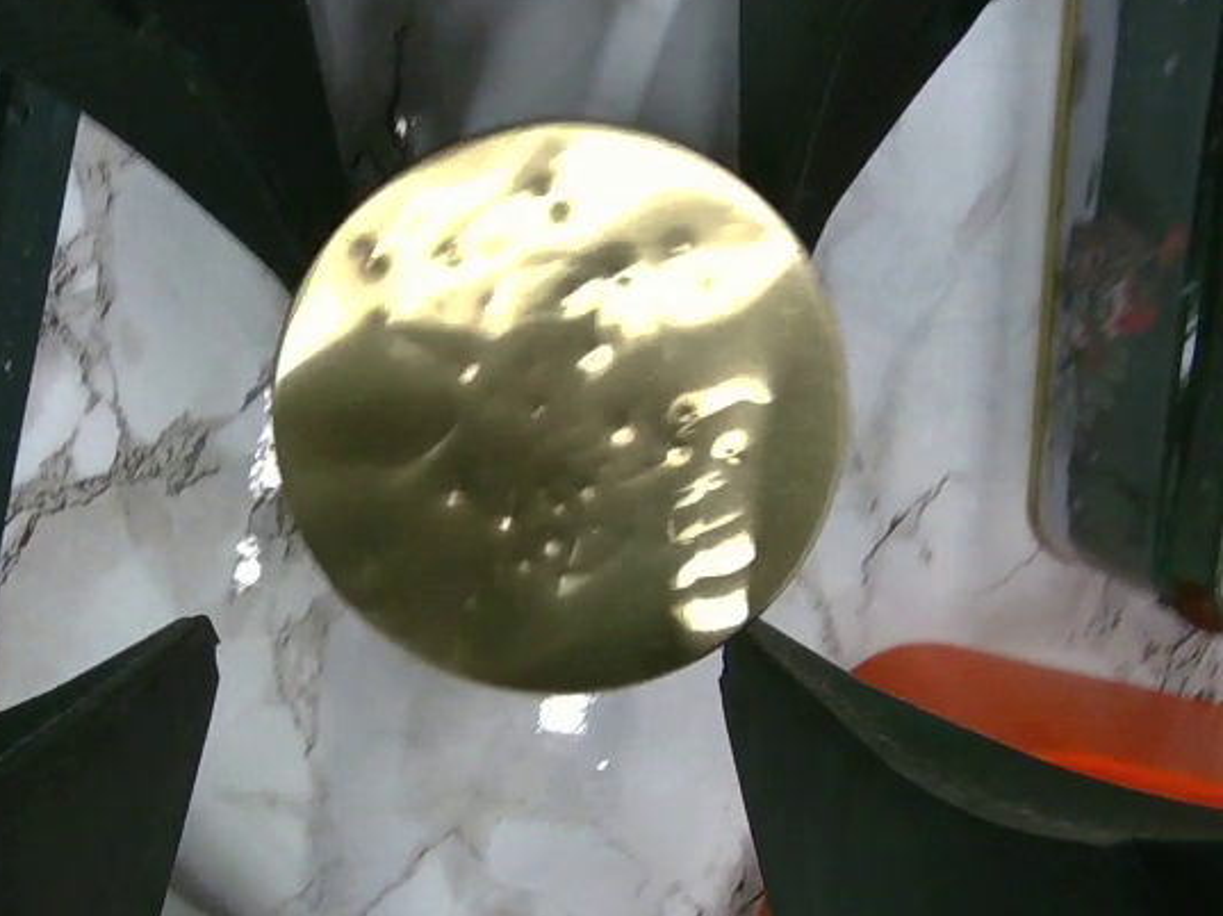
From the image, the width of the gold lid is estimated at 3.1 inches.
